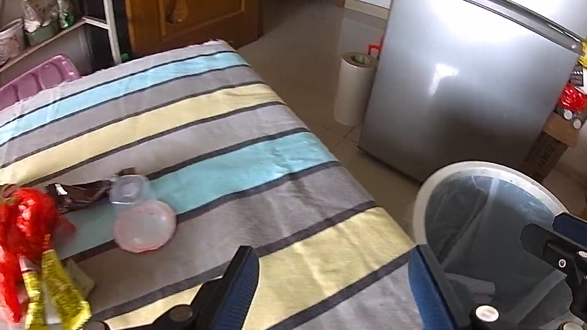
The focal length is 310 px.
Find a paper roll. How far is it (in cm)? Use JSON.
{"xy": [357, 69], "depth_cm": 100.3}
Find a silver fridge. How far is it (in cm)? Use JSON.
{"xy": [490, 0], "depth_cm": 56.6}
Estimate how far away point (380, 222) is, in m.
0.231
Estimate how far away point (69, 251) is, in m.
0.165
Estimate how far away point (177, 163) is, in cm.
24.2
